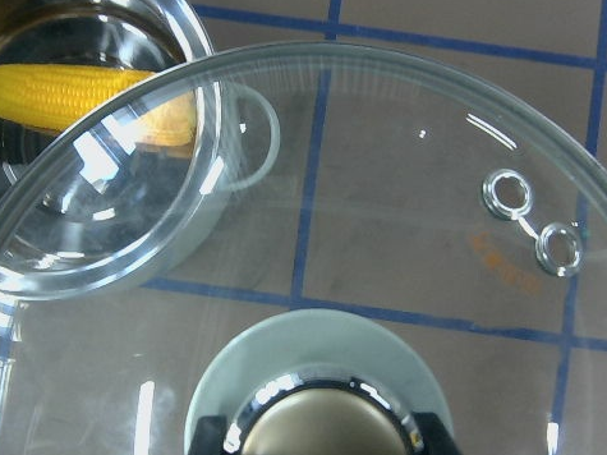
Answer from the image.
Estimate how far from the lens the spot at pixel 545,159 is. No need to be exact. 21 centimeters
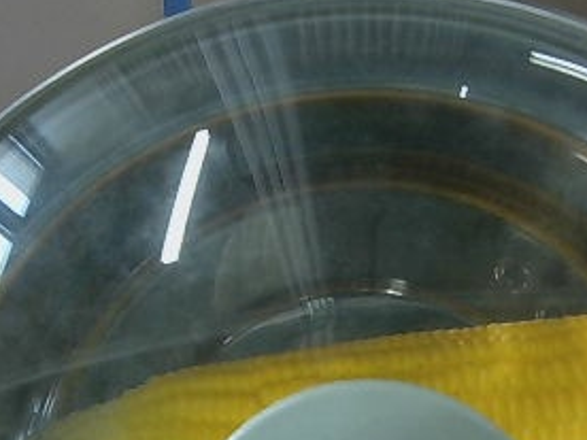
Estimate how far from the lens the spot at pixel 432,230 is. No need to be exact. 27 centimeters
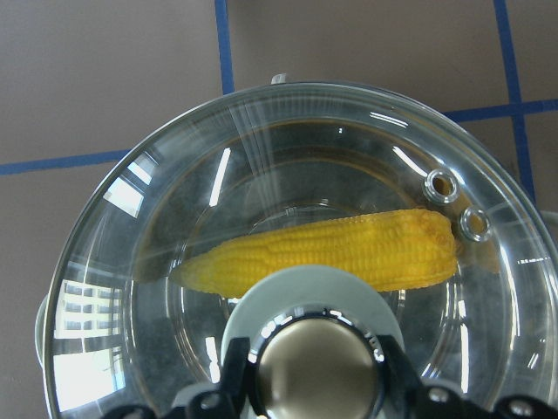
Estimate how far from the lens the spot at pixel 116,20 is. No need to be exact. 36 centimeters
